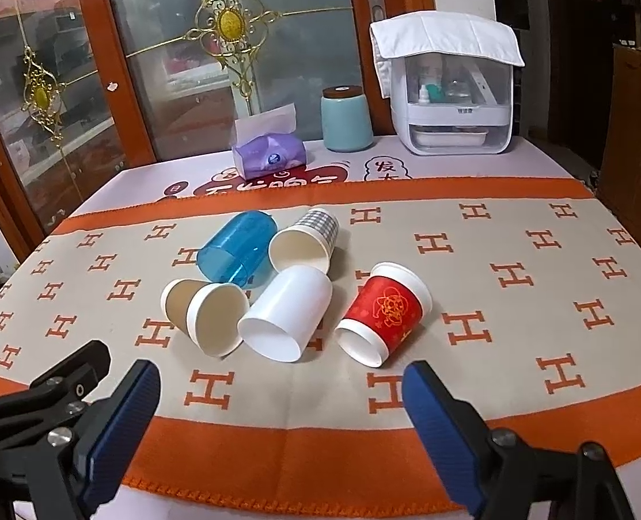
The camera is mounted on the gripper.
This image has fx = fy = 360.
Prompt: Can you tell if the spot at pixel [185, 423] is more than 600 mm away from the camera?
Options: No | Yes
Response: No

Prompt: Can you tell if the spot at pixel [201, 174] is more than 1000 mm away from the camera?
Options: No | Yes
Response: No

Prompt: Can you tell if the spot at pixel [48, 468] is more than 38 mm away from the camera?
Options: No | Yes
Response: Yes

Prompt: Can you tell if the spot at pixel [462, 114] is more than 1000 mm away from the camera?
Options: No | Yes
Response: No

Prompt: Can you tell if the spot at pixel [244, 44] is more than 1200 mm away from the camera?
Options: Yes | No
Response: No

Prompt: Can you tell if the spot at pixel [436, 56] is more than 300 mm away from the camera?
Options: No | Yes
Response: Yes

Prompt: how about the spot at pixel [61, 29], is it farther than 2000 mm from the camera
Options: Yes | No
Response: No

